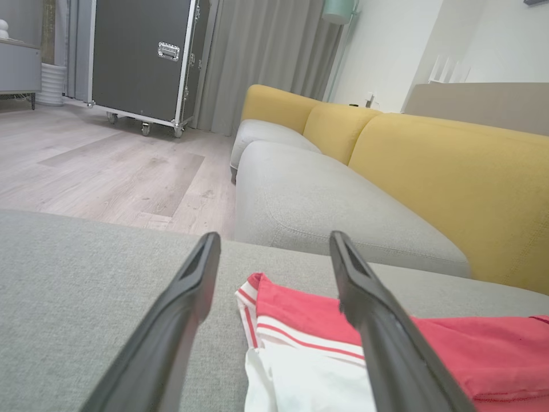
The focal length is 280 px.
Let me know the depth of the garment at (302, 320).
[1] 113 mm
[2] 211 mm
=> 2
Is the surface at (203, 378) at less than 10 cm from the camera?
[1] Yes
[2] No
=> 2
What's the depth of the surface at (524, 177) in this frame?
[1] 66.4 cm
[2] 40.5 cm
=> 1
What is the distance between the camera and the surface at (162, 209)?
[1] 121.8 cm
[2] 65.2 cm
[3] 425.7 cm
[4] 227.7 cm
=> 1
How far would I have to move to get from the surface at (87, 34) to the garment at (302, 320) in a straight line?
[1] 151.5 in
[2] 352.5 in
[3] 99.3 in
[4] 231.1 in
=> 1
